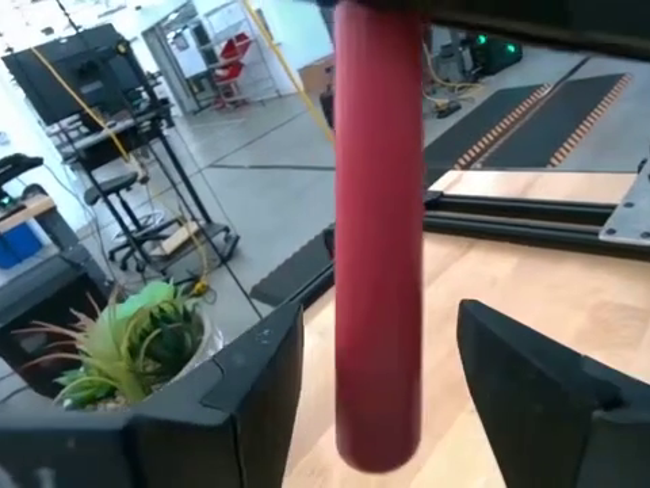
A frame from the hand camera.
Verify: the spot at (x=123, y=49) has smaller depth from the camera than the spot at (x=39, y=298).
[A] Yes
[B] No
[B]
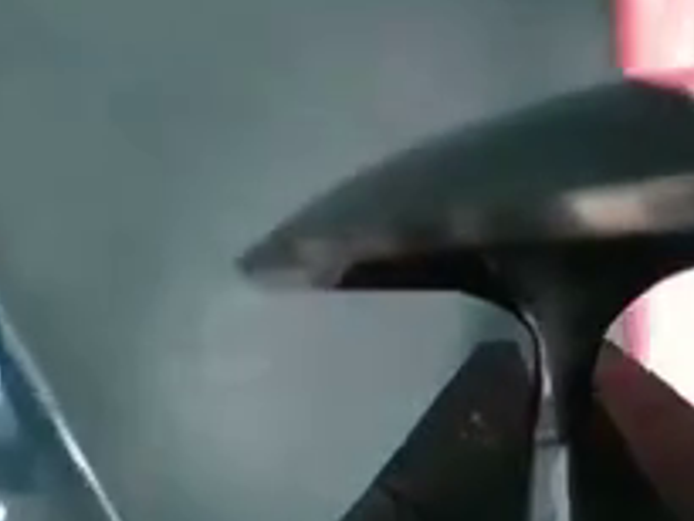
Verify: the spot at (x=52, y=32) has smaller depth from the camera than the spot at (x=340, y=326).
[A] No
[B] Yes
[B]
